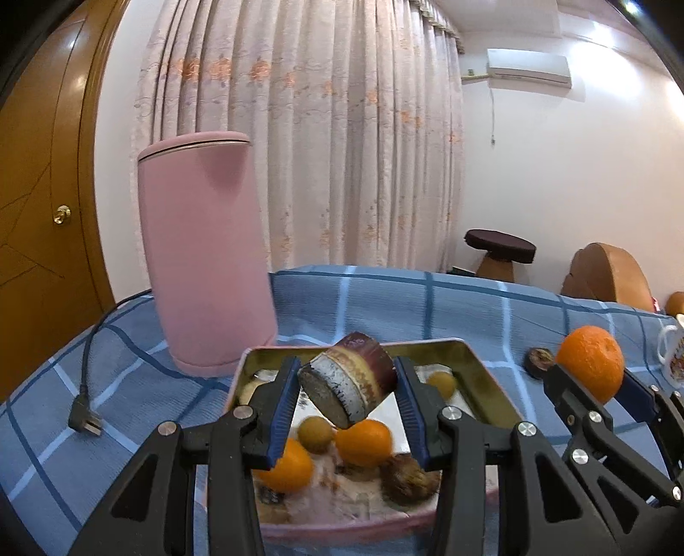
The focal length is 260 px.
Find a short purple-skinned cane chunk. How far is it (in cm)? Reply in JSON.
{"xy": [346, 385], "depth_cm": 9.4}
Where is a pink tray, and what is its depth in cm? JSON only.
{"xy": [479, 368], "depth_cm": 19.6}
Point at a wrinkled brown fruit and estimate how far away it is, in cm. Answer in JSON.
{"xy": [408, 477], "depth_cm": 12.7}
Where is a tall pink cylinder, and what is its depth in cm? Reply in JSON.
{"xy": [205, 257], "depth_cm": 19.7}
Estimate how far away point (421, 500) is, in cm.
12.1
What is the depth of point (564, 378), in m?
0.092
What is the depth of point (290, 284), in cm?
34.2
